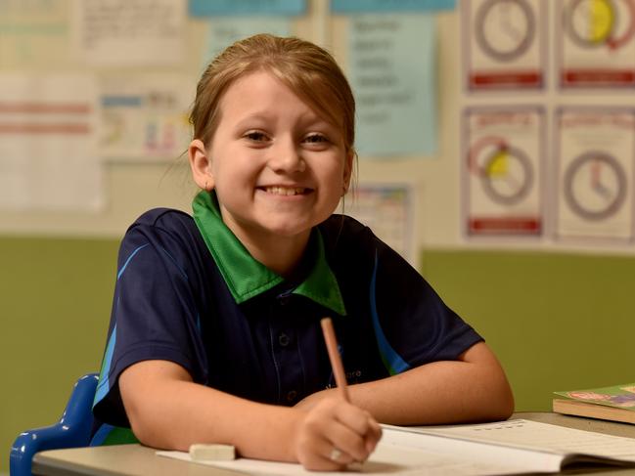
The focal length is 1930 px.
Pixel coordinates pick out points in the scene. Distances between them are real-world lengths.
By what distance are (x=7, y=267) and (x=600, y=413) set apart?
3.30 meters

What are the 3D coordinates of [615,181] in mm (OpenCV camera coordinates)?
(664, -126, 4302)

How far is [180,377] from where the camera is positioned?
2.12m

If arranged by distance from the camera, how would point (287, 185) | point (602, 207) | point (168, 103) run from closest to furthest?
point (287, 185) < point (602, 207) < point (168, 103)

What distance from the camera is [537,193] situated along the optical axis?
14.5 feet

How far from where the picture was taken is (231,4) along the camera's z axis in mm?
4950

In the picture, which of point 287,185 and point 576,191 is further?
point 576,191

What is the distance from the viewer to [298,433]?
5.97 feet

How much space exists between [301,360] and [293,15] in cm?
248

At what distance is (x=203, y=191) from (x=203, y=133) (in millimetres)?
114

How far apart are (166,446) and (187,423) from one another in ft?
0.16

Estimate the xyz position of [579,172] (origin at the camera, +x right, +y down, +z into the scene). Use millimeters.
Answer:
(589, -147, 4344)

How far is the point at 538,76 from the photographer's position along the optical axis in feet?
14.4

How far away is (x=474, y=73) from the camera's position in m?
4.49

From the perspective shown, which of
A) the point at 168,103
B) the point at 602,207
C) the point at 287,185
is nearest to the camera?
the point at 287,185

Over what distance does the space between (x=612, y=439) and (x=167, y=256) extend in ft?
1.95

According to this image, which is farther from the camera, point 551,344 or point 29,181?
point 29,181

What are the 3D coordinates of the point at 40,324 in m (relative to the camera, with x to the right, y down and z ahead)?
(-0.78, 0.24, 5.44)

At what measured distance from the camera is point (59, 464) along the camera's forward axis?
1918mm

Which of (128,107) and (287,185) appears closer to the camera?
(287,185)

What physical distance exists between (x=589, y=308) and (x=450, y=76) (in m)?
0.65

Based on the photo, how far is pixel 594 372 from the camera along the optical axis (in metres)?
4.33

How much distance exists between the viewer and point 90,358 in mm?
5325
